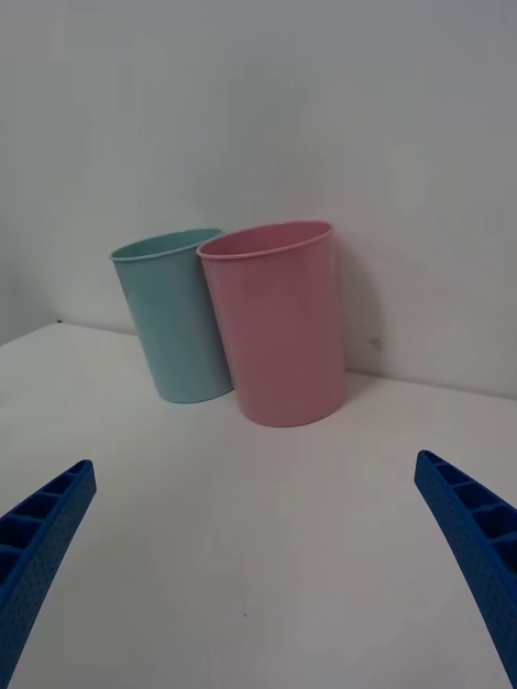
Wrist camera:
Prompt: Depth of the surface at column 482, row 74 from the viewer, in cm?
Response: Around 39.6 centimetres.

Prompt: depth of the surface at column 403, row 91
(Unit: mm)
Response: Around 438 millimetres.

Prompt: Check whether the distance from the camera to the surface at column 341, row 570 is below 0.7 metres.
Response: Yes.

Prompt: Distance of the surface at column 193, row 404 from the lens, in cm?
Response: Around 62.4 centimetres.

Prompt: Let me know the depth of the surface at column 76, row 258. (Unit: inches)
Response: Around 37.0 inches.

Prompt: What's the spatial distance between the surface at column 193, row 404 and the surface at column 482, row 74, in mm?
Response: Around 505 millimetres.

